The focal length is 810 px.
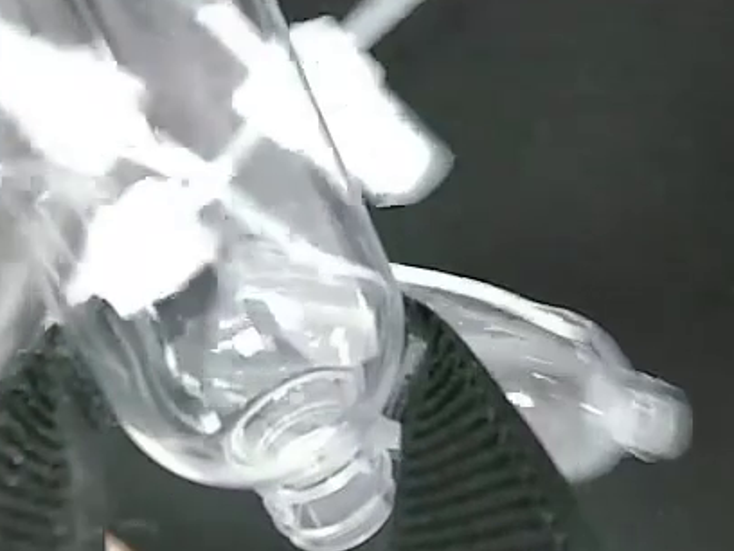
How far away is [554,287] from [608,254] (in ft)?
0.052

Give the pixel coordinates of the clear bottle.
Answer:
(218,344)

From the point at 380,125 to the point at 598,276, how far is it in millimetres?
71

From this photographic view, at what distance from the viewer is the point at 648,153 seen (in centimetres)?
20.9

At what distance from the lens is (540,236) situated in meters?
0.212

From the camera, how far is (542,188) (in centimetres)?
20.7

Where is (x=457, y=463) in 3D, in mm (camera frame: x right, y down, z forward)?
(11, 23, 102)

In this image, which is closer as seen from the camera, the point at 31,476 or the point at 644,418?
the point at 31,476

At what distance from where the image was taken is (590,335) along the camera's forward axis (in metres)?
0.222

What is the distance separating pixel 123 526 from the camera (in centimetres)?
22.0

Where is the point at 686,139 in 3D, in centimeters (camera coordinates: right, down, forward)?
(7.8, -3.4, 21.0)

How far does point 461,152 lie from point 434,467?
112 millimetres

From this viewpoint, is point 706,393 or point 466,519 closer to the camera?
point 466,519

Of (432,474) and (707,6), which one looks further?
(707,6)

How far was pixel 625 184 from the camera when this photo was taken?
21.1cm

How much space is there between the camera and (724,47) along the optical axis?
0.203 meters

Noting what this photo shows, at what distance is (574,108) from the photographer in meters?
0.201

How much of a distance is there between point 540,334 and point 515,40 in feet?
0.237
